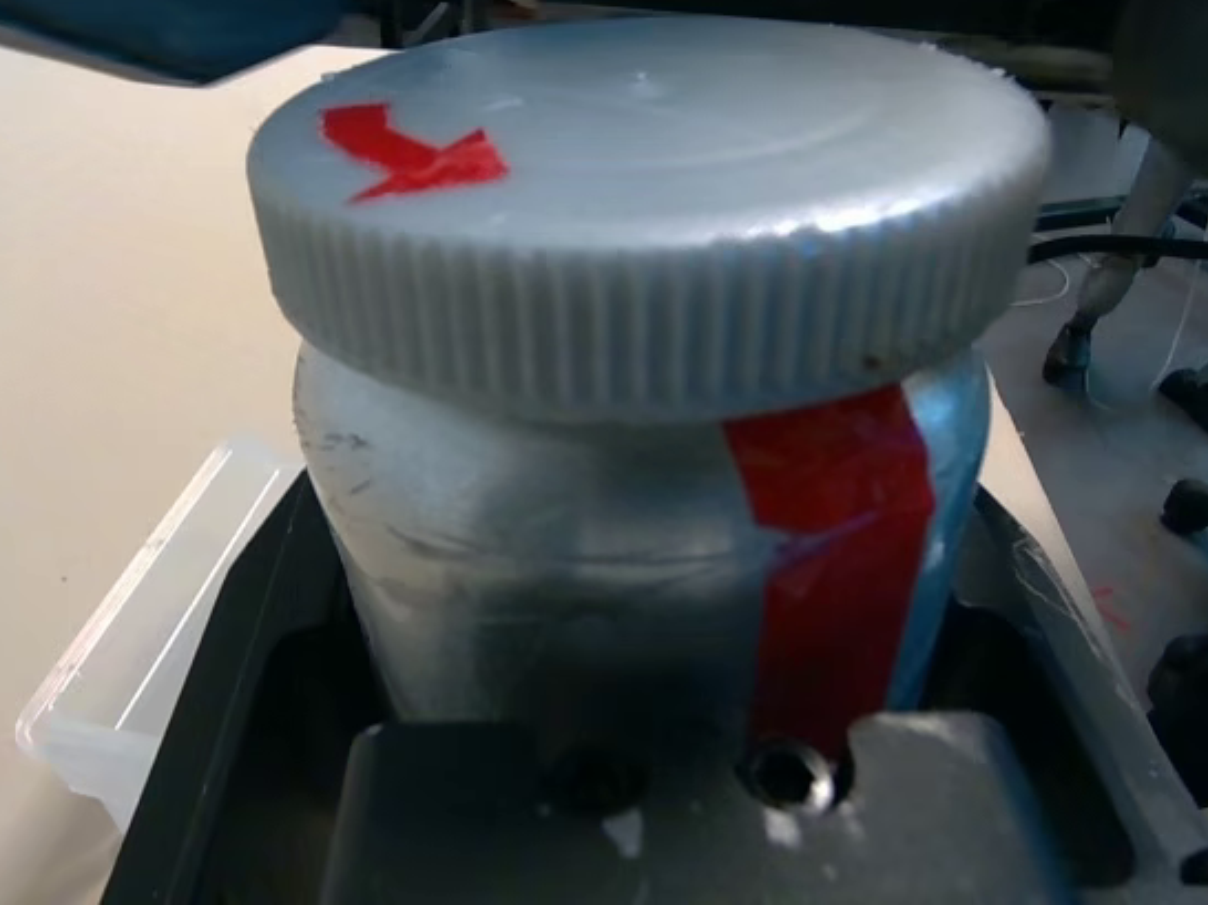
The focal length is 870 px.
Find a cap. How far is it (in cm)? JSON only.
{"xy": [662, 217], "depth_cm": 5.6}
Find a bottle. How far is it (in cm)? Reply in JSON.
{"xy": [638, 290], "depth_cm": 5.4}
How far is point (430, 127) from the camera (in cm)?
7.1
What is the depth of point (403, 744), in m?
0.063
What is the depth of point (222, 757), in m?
0.070
